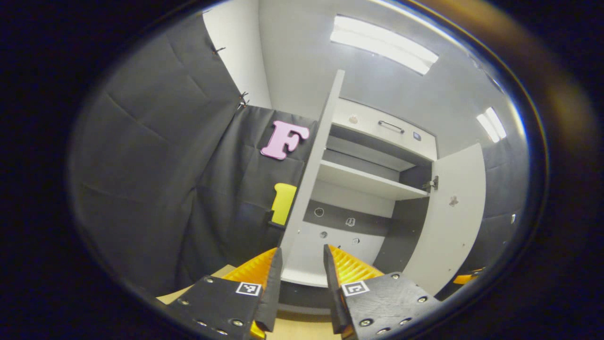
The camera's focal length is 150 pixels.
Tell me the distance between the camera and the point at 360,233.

Roughly 69.4 cm.

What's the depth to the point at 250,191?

Roughly 86.3 cm.

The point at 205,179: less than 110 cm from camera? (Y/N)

Y.

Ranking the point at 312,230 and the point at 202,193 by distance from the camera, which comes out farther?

The point at 202,193.

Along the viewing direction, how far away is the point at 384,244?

Roughly 64.9 cm.

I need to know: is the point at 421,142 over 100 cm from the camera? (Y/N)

N.

